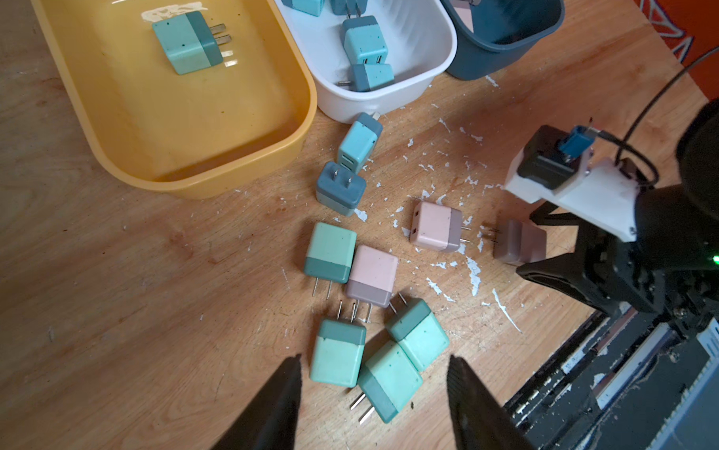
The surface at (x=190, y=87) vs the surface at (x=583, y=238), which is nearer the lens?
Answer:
surface at (x=583, y=238)
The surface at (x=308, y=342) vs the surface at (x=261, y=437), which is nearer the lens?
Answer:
surface at (x=261, y=437)
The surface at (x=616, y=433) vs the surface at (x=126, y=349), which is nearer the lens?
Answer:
surface at (x=126, y=349)
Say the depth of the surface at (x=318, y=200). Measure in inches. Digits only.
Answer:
10.5
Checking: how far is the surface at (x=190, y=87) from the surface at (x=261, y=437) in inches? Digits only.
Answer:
12.2
